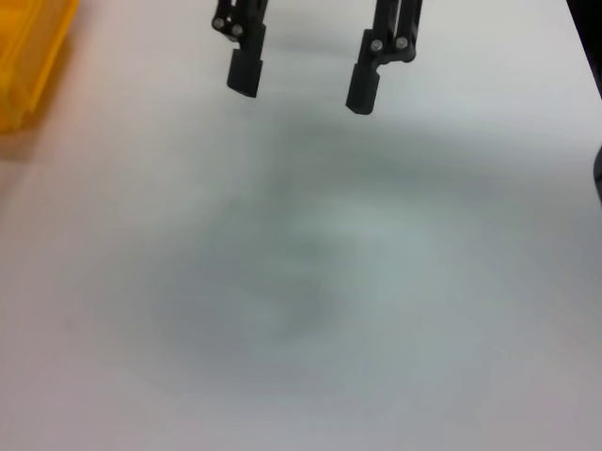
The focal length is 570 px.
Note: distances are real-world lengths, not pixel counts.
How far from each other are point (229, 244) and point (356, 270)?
2.86 inches

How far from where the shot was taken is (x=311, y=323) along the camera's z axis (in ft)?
0.987

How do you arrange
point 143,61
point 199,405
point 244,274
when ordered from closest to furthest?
point 199,405
point 244,274
point 143,61

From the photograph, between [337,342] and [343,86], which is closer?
[337,342]

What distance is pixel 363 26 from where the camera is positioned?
0.424 metres

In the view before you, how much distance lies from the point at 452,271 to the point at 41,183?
0.240 m

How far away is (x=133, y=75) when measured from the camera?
1.251ft

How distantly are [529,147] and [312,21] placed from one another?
0.178 metres

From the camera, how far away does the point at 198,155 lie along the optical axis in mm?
352

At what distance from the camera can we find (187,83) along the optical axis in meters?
0.382

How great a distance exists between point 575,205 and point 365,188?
12.9 centimetres

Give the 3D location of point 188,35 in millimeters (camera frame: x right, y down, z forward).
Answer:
(-74, -136, 405)

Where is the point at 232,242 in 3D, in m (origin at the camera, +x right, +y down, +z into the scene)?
(-0.035, 0.009, 0.322)

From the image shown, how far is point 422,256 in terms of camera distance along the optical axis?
32.7 cm

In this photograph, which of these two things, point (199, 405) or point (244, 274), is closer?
point (199, 405)

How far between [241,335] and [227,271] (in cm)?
3.8

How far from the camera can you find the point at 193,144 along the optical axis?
14.02 inches

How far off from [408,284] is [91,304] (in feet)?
0.554

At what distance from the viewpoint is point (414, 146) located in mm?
369

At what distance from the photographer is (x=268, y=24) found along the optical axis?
0.417 meters

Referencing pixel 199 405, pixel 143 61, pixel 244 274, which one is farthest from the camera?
pixel 143 61

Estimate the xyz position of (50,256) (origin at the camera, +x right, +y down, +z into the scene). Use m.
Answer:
(-0.131, 0.016, 0.309)

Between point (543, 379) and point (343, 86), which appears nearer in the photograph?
point (543, 379)
